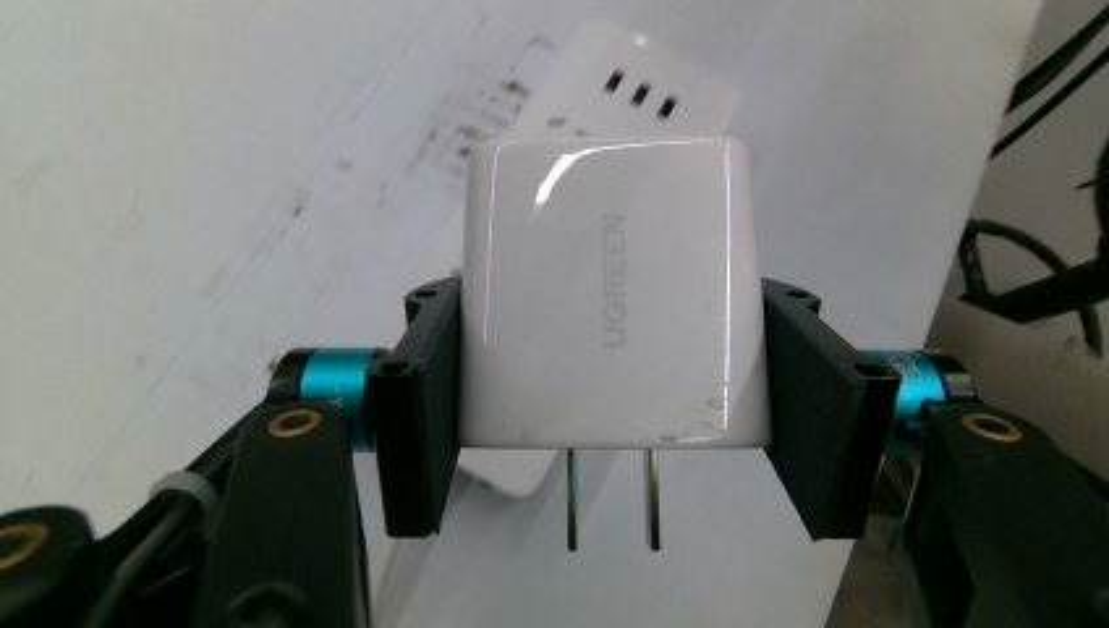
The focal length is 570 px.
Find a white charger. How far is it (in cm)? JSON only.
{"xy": [613, 359], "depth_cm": 9.4}
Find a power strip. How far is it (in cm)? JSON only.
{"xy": [626, 90], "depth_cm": 26.5}
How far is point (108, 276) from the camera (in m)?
0.26
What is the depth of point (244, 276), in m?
0.26
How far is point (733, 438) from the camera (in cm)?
9.3
